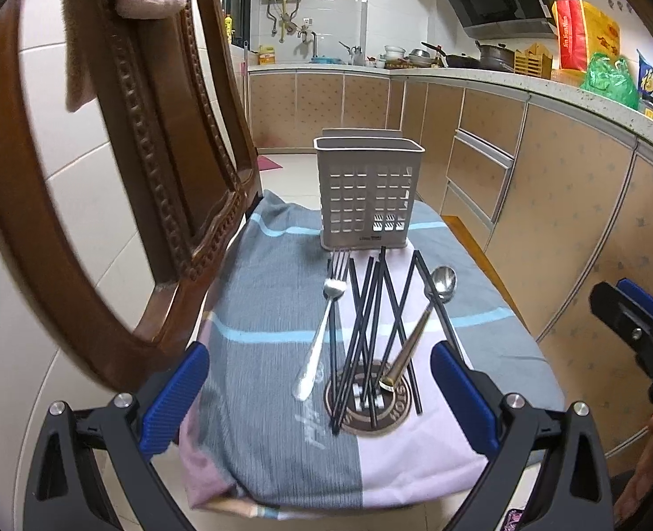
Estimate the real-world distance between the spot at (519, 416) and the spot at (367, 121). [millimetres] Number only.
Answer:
2367
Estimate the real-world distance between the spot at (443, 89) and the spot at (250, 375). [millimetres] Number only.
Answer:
1406
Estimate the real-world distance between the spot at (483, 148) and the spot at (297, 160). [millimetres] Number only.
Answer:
1561
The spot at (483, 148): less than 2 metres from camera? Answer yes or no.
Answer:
Yes.
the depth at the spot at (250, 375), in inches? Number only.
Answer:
9.7
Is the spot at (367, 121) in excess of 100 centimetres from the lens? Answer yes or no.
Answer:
Yes.
